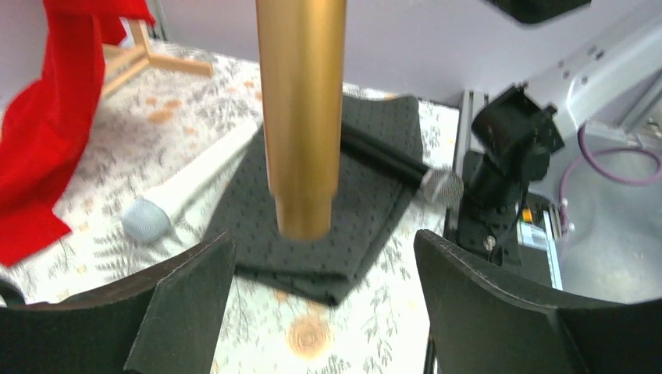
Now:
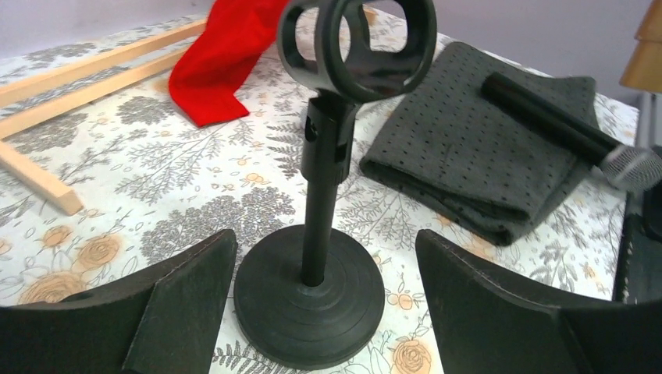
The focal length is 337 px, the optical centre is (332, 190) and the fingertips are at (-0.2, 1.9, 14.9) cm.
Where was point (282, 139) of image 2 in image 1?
[112, 252]
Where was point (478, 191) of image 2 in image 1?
[302, 262]
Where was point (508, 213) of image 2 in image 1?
[331, 276]
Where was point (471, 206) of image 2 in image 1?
[300, 276]
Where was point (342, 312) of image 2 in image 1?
out of view
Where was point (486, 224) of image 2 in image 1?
[315, 292]
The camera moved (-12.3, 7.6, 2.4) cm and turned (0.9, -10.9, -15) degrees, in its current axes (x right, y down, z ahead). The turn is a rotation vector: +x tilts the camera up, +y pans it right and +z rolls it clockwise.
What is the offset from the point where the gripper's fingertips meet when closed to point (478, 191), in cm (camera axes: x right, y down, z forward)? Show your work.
Match in image 1: (302, 262)
Lens distortion: small
With the camera's turn undone = (302, 262) rotated by (-0.9, 10.9, 15) degrees = (347, 265)
Disparity in x = 347 - 478 = -131 px
Pixels from centre = 347 - 332 = 15 px
Depth = (focal length * move right - pixels from centre * move ahead) / disparity = (337 * (-12.3) - 15 * 2.4) / (-131) = (-4145.1 - 36) / (-131) = -4181.1 / (-131) = 31.9 cm
Right of the camera = (x - centre x) * depth / focal length = (478 - 332) * 31.9 / 337 = 13.8 cm
Down from the camera = (y - centre y) * depth / focal length = (191 - 190) * 31.9 / 337 = 0.1 cm
From the fingertips = (right, down, depth) - fingertips = (13.8, 0.1, 31.9) - (-0.2, 1.9, 14.9) = (14.0, -1.8, 17.0) cm
If I closed now, would that point be between the fingertips? no
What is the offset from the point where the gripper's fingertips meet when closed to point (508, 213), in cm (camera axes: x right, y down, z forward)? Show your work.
Match in image 1: (331, 276)
Lens distortion: small
With the camera's turn undone = (331, 276) rotated by (-0.9, 10.9, 15) degrees = (372, 288)
Disparity in x = 372 - 508 = -136 px
Pixels from centre = 372 - 332 = 40 px
Depth = (focal length * move right - pixels from centre * move ahead) / disparity = (337 * (-12.3) - 40 * 2.4) / (-136) = (-4145.1 - 96) / (-136) = -4241.1 / (-136) = 31.2 cm
Right of the camera = (x - centre x) * depth / focal length = (508 - 332) * 31.2 / 337 = 16.3 cm
Down from the camera = (y - centre y) * depth / focal length = (213 - 190) * 31.2 / 337 = 2.1 cm
From the fingertips = (right, down, depth) - fingertips = (16.3, 2.1, 31.2) - (-0.2, 1.9, 14.9) = (16.5, 0.2, 16.3) cm
If I closed now, would that point be between the fingertips? no
